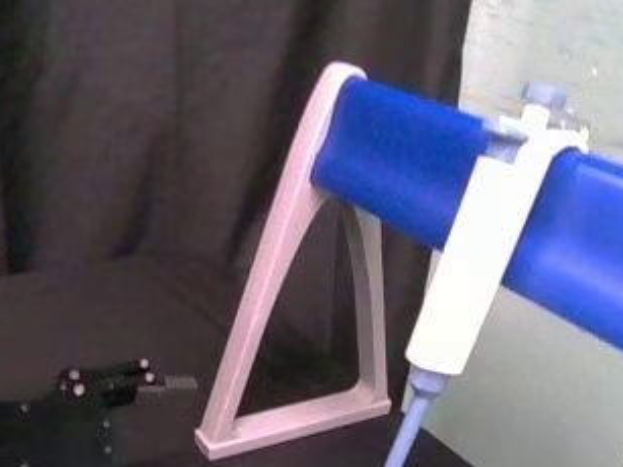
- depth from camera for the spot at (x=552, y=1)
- The spot at (x=552, y=1) is at a depth of 0.843 metres.
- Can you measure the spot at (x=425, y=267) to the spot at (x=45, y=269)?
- The straight-line distance between the spot at (x=425, y=267) and the spot at (x=45, y=269) is 0.431 metres.
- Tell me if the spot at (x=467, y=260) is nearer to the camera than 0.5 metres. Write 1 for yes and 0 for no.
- 1
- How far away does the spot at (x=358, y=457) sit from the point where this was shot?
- From the viewpoint of this photo, the spot at (x=358, y=457) is 0.590 metres away.
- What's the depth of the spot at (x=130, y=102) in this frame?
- From where the picture was taken, the spot at (x=130, y=102) is about 0.800 metres away.
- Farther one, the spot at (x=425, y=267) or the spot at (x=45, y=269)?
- Of the spot at (x=425, y=267) and the spot at (x=45, y=269), the camera is farther from the spot at (x=425, y=267).
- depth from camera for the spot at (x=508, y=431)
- The spot at (x=508, y=431) is at a depth of 0.964 metres.
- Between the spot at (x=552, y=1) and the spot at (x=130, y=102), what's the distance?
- The distance separating the spot at (x=552, y=1) and the spot at (x=130, y=102) is roughly 0.427 metres.
